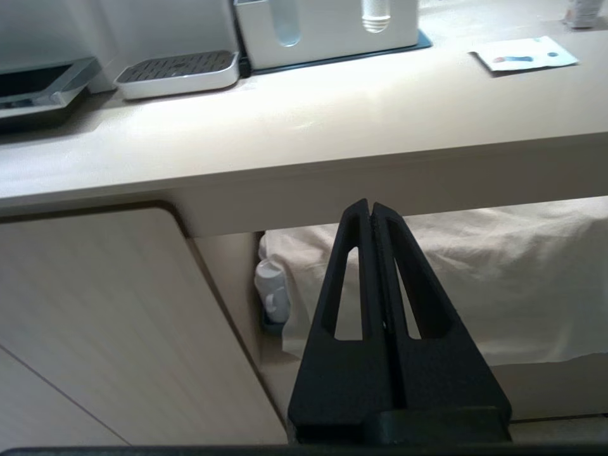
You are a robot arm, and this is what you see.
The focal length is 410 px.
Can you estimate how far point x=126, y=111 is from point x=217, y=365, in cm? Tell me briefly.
The direct distance between point x=217, y=365 and point x=126, y=111 works out to 47.2 cm.

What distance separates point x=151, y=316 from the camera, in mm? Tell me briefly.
Point x=151, y=316 sits 678 mm from the camera.

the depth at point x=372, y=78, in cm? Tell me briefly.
Measured from the camera, point x=372, y=78 is 60.9 cm away.

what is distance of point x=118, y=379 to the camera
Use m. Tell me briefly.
Point x=118, y=379 has a depth from the camera of 0.836 m.

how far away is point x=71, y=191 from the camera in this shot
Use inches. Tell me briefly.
Point x=71, y=191 appears at a camera distance of 20.1 in.

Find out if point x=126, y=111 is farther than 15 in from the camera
Yep

